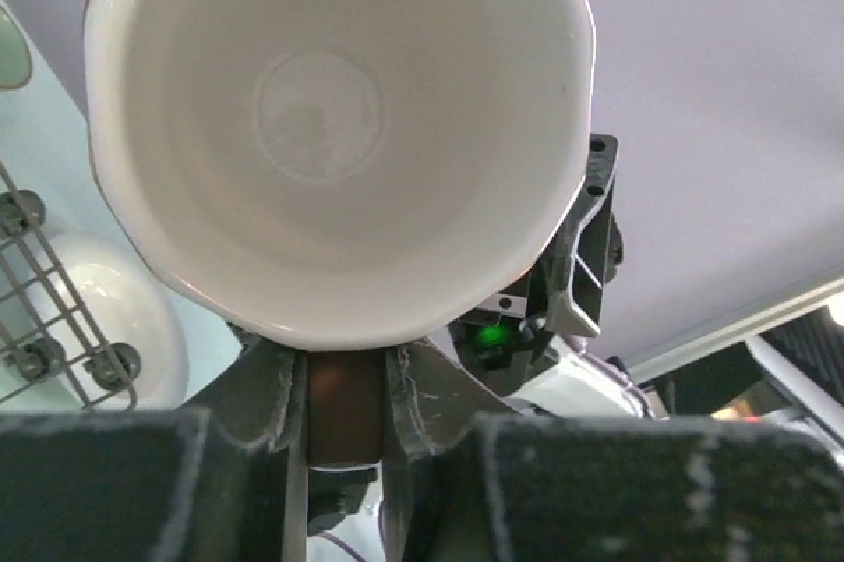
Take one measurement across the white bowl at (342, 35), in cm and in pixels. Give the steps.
Real size ~ 7.7 cm
Opposite edges: (91, 121), (588, 121)
Apparent size = 588 - 91 = 497 px
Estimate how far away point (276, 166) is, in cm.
12.2
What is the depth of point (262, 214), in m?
0.117
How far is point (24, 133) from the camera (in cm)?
58.1
